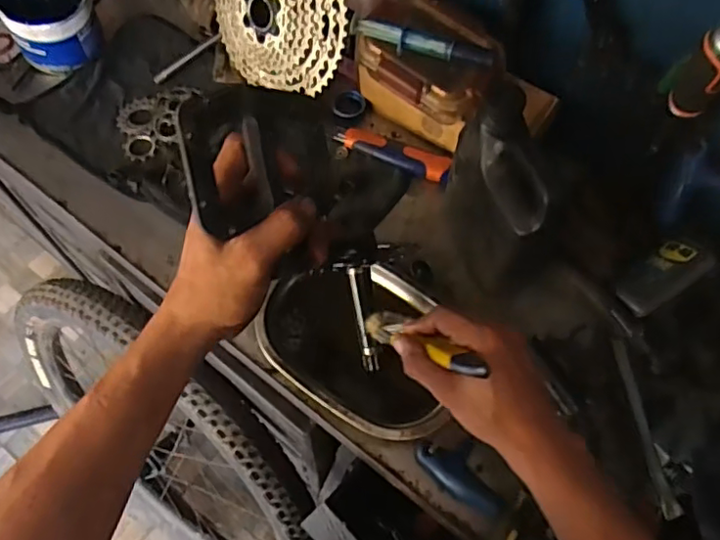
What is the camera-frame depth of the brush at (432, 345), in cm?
48.8
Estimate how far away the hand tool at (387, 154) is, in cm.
68.8
